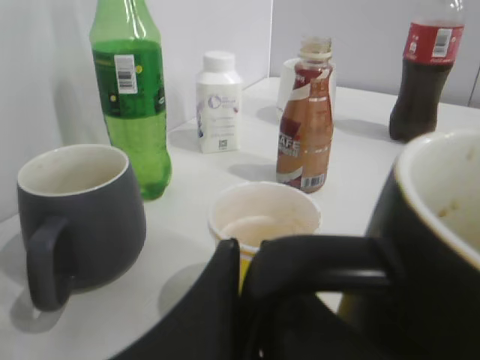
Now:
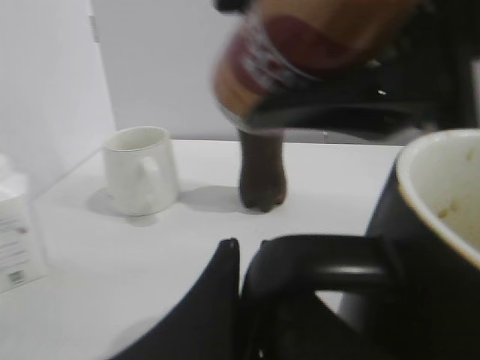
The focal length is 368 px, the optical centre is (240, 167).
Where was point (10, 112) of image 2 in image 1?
[217, 32]
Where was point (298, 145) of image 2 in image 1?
[441, 105]
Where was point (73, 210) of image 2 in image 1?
[247, 116]
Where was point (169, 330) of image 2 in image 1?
on the gripper
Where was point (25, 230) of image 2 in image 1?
[237, 110]
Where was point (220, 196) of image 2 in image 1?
[368, 128]
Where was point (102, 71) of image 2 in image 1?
[273, 15]
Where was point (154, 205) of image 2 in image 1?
hidden
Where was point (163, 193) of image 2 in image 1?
hidden
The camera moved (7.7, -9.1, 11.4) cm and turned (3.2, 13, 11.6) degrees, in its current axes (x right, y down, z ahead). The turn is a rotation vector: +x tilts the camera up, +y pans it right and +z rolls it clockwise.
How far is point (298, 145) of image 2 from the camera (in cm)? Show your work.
In image 1: (441, 105)
Lens distortion: small
Corrected for the turn = (441, 105) rotated by (-3.2, -13, -11.6) degrees = (330, 103)
Parallax in y = 103 − 145 = -42 px
Pixels from centre = 103 − 167 = -64 px
Depth = (focal length × move down − pixels from centre × move ahead) ÷ parallax = (368 × (-9.1) − (-64) × 11.4) ÷ (-42) = (-3348.8 − (-729.6)) ÷ (-42) = -2619.2 ÷ (-42) = 62.4 cm
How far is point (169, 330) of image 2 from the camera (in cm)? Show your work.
In image 1: it moves with the camera, so can't triangulate
Depth ≈ 7.0 cm
